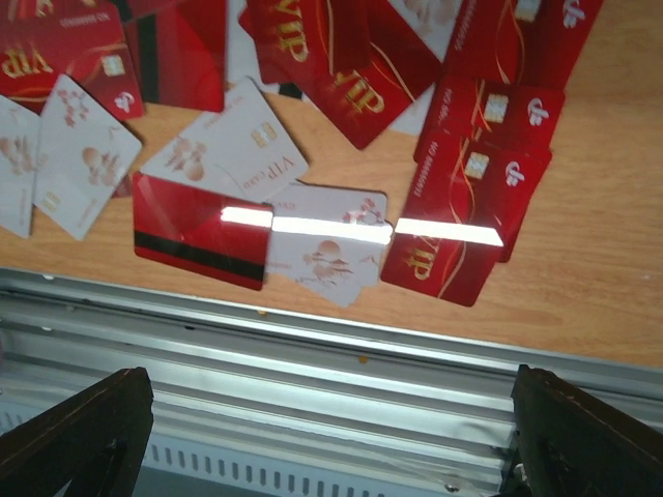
Moving the red VIP card at pixel (218, 237) only sideways to close the gap with the bowed red card at pixel (472, 186), does it go right or left?
right
If a sideways scanning beam hits the bowed red card at pixel (472, 186) after the red VIP card at pixel (218, 237), is it travelling toward the right or left?
right
